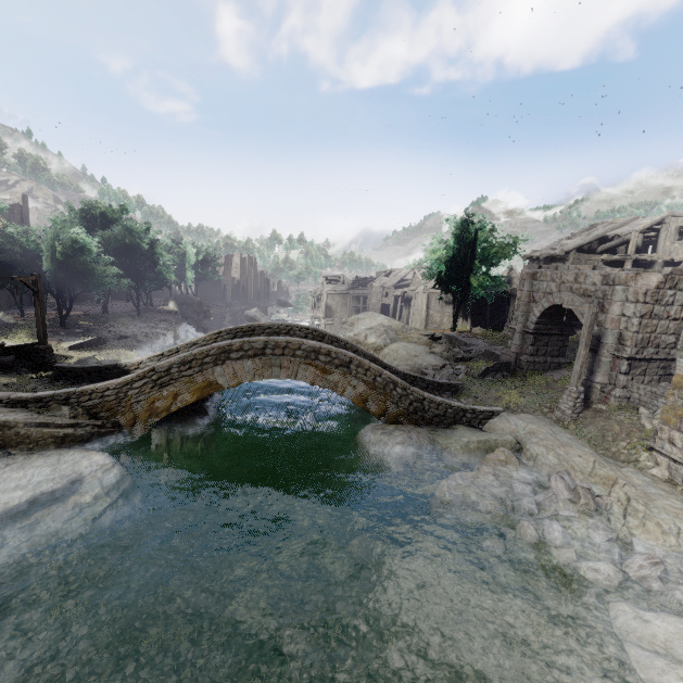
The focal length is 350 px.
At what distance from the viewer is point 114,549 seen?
927 centimetres

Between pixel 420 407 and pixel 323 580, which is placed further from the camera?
pixel 420 407

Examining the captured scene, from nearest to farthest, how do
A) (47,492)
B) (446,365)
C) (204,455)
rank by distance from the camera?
1. (47,492)
2. (204,455)
3. (446,365)

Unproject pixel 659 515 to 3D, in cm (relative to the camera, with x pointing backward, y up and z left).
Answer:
(-939, -472, -864)

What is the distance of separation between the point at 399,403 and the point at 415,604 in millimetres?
7764

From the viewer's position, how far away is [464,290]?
3830cm

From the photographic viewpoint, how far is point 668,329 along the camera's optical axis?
586 inches

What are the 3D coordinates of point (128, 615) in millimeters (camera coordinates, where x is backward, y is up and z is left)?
(-7707, -6049, 4695)

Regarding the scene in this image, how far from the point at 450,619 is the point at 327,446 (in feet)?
27.8

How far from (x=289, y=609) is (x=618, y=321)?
54.7 feet

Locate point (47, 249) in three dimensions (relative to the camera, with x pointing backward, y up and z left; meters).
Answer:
(-25.20, 6.65, 21.23)

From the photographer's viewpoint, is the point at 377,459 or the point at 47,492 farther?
the point at 377,459

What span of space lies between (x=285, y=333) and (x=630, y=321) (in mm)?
15345

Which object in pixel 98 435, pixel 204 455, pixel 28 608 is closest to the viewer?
pixel 28 608

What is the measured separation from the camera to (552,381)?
1878cm

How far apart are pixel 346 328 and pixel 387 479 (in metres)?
35.4

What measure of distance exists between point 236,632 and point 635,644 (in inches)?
316

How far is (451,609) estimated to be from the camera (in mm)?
7938

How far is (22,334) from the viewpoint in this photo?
22864 mm

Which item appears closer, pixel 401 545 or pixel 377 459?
pixel 401 545

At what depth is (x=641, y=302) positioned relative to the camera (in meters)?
14.3

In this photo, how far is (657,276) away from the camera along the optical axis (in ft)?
47.1

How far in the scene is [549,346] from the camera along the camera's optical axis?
20620mm
